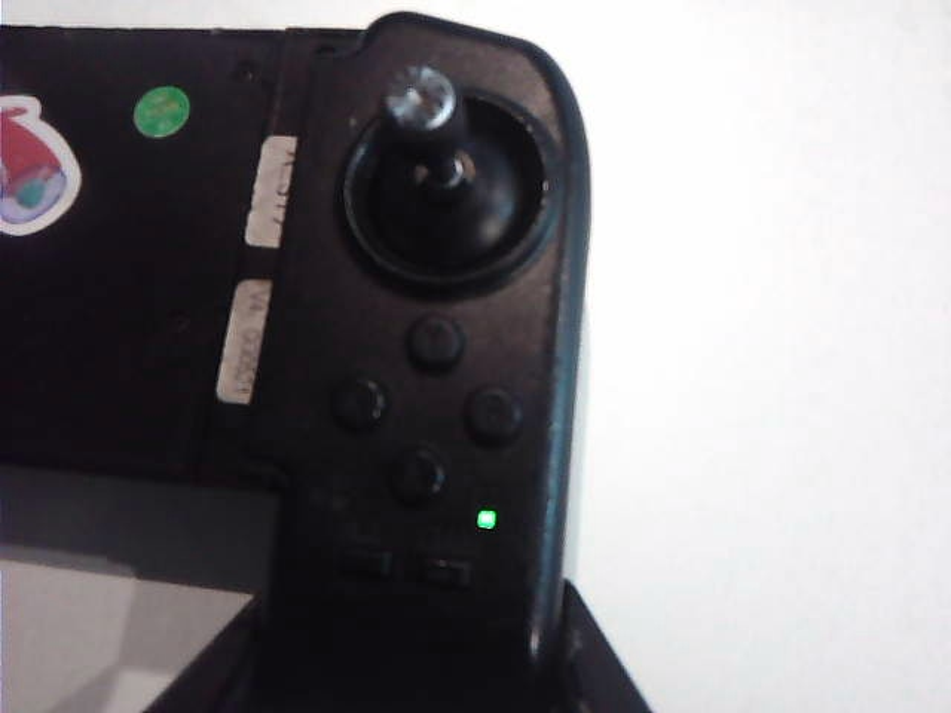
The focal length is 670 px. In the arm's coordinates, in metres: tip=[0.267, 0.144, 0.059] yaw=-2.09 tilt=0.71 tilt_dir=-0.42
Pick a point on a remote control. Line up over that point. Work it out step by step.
Remote control: at (291, 251)
Spot straight below the gripper: (420, 617)
Error right in the picture: about -0.021 m
Error up in the picture: about 0.053 m
Picture right, in the arm's axes = (cos(yaw), sin(yaw)) = (cos(-2.09), sin(-2.09)) = (-0.496, -0.868)
Picture up, in the arm's axes = (-sin(yaw), cos(yaw)) = (0.868, -0.496)
Move = error right * picture right + error up * picture up = -0.021 * (-0.496, -0.868) + 0.053 * (0.868, -0.496) = (0.056, -0.008) m
Goal = tip + move = (0.267, 0.144) + (0.056, -0.008) = (0.323, 0.136) m
Distance to move = sqrt(0.056^2 + (-0.008)^2) = 0.057 m
Lined up to begin with (within 0.02 m)? 0.057 >= 0.02, so no
